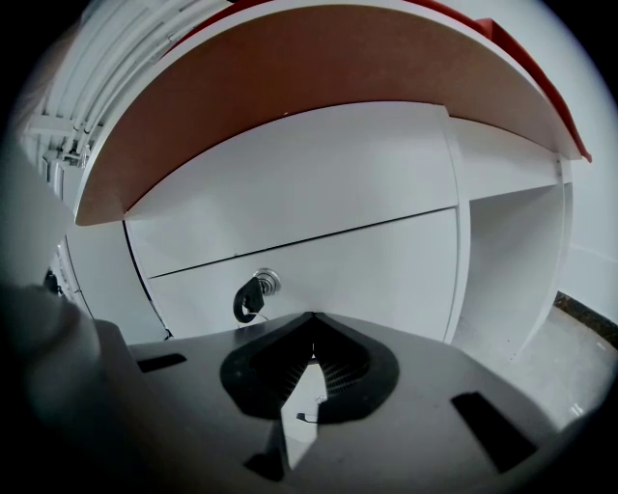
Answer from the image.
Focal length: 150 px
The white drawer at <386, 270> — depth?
3.9 in

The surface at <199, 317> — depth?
4.7 in

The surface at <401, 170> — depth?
3.3 in

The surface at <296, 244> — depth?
3.9 in

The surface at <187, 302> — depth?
4.6 in

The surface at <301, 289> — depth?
4.1 in

